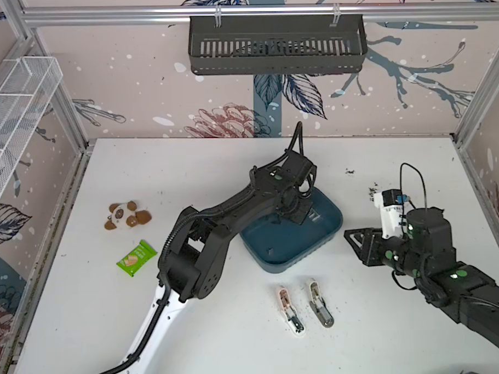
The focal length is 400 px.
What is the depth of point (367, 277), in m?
0.94
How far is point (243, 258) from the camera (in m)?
0.98
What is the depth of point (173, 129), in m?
1.25
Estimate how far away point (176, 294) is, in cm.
64.2
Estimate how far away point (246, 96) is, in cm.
116.6
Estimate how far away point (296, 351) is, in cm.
84.5
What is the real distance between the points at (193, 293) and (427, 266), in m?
0.38
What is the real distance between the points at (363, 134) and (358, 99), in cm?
14.5
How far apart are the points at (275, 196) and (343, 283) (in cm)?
31.9
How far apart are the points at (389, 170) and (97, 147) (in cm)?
88.2
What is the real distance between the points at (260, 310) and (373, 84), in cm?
70.0
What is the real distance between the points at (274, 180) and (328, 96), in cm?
47.1
